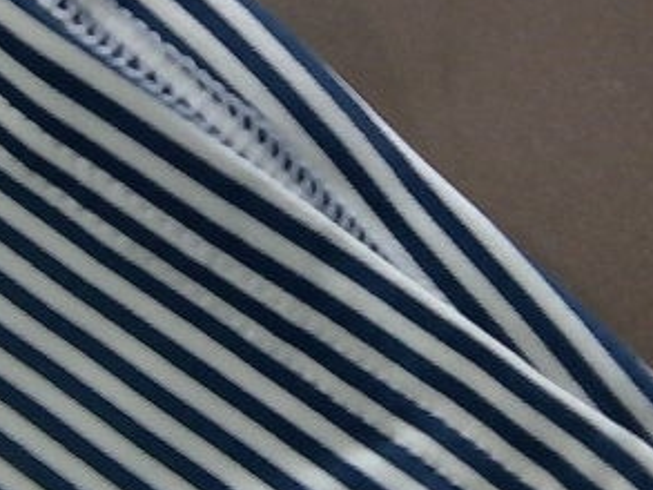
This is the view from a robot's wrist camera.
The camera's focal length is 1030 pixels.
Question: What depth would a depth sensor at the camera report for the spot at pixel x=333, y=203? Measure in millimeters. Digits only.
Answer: 145

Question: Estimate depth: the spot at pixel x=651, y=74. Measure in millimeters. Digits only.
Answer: 156

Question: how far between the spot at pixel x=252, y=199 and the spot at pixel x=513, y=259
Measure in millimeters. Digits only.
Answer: 38

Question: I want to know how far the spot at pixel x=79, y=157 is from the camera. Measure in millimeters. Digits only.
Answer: 140

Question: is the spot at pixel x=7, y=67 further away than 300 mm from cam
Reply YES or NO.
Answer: NO.

